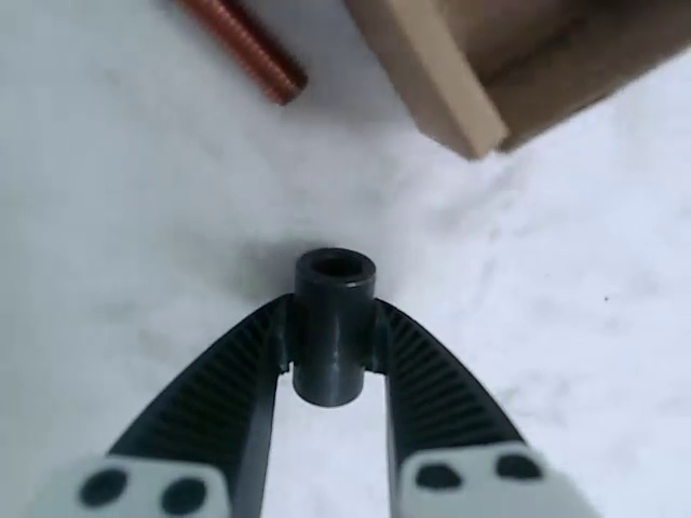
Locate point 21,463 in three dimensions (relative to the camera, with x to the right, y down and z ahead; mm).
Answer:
(-103, 68, 158)

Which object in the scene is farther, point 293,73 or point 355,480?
point 355,480

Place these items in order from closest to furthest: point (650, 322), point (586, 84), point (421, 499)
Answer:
1. point (421, 499)
2. point (586, 84)
3. point (650, 322)

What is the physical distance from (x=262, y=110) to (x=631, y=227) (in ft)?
0.360

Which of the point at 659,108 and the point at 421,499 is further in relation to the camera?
the point at 659,108

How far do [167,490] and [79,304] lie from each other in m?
0.084

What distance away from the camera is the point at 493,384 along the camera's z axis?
0.515 feet

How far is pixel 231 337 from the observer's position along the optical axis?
11.2 centimetres

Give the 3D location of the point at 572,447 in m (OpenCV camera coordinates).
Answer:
(0.080, 0.067, 0.168)

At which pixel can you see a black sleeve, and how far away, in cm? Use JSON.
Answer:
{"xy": [335, 292], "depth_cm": 11.4}

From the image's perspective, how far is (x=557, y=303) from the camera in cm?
14.9

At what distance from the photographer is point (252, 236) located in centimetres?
13.7

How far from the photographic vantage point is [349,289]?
0.374ft

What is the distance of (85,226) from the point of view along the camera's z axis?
132 millimetres

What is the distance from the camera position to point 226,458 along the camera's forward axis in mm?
82

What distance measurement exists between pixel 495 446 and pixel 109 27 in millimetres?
123

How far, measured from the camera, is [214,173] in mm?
131

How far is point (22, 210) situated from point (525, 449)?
132 millimetres
